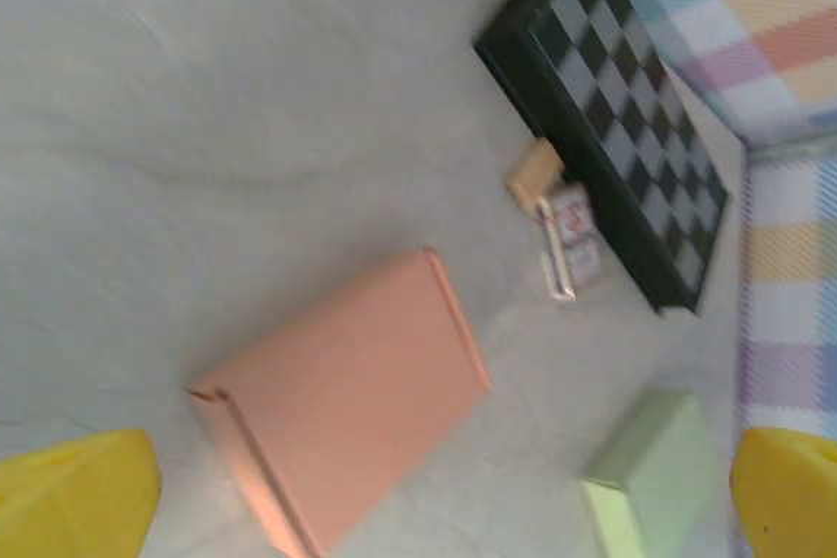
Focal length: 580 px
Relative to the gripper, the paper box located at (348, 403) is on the left.
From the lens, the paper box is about 11.6 in away.
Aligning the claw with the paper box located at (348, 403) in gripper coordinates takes 1.9 in left and 5.2 in down.
